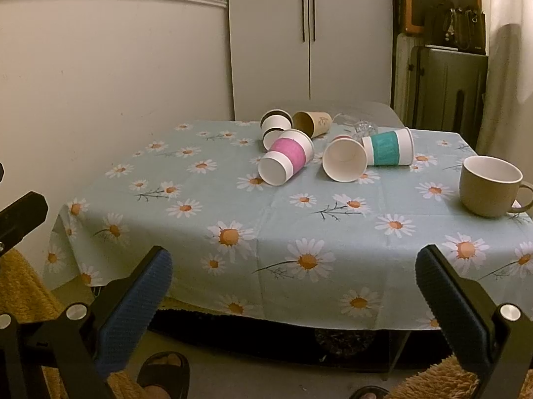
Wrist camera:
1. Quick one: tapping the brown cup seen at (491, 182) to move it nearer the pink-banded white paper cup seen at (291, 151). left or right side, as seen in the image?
Right
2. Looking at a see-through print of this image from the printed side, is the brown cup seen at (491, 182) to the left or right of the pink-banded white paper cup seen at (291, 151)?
Right
